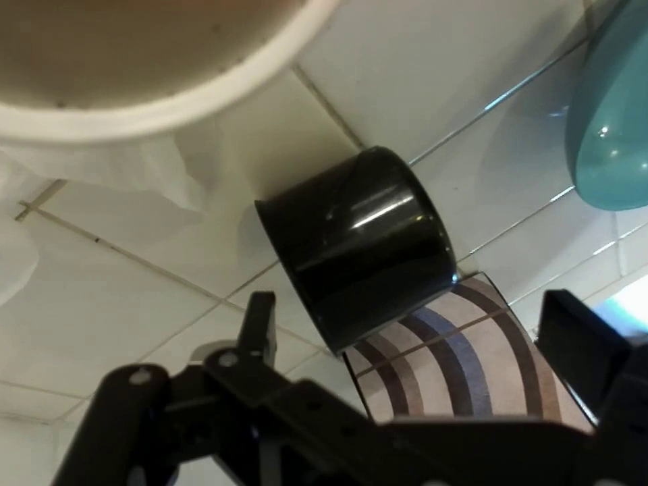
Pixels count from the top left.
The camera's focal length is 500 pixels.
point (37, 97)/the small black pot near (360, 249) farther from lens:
The small black pot near (360, 249).
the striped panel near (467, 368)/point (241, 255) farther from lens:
The striped panel near (467, 368).
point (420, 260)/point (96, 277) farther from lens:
Point (96, 277).
